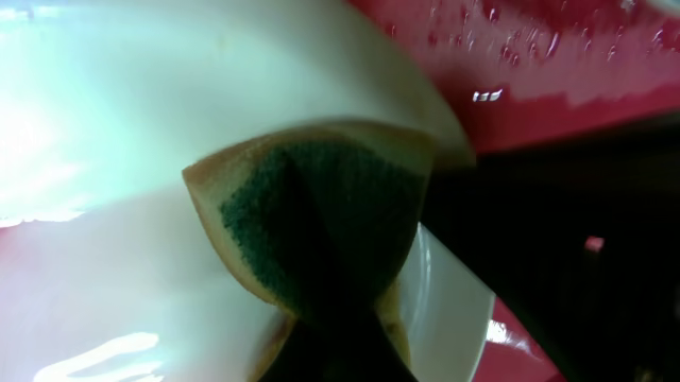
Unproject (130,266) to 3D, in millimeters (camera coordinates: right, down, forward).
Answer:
(-53, 19, 86)

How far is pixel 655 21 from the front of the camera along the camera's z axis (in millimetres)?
119

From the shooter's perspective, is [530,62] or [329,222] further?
[530,62]

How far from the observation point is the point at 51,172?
72mm

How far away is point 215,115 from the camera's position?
79mm

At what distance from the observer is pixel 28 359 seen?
82mm

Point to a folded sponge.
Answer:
(318, 222)

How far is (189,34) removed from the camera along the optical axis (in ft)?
0.23

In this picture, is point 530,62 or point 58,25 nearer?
point 58,25

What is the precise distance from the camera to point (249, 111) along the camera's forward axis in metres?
0.08

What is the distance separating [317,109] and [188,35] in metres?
0.03

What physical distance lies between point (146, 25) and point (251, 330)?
8.2 cm

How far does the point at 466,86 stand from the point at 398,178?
0.04 m

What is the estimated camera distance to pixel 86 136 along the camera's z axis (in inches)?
2.85

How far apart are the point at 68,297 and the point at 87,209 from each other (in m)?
0.02

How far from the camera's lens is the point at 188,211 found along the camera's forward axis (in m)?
0.09

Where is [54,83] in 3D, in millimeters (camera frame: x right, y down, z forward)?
(-56, -22, 67)
